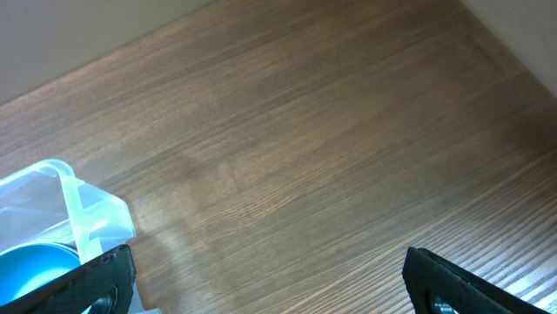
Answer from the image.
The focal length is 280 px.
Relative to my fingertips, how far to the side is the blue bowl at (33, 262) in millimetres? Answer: 308 to the left
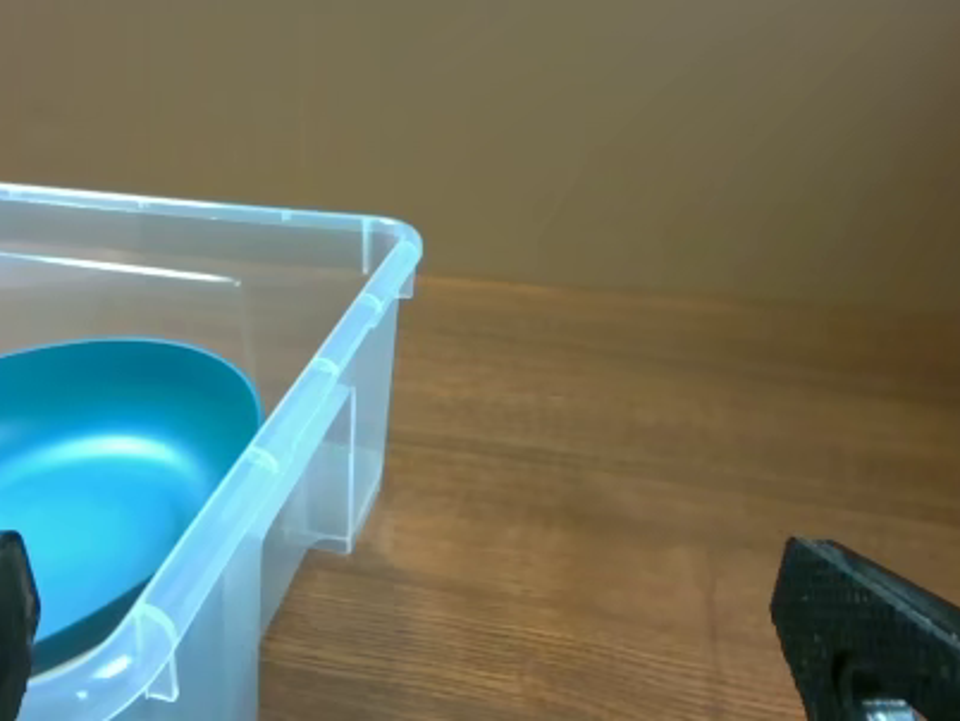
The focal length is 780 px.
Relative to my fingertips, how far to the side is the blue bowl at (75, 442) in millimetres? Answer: 172 to the left
